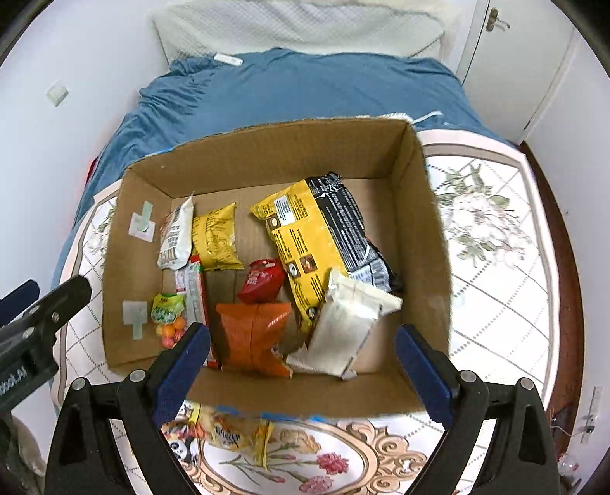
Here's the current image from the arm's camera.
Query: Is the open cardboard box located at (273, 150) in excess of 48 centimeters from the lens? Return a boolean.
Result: false
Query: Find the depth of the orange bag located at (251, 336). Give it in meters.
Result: 0.212 meters
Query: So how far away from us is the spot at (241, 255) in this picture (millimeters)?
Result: 276 millimeters
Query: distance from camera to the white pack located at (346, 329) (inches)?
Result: 7.6 inches
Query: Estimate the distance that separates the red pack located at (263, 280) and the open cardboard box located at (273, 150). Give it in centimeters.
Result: 13.0 centimeters
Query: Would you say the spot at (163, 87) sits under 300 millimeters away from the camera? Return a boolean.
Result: false
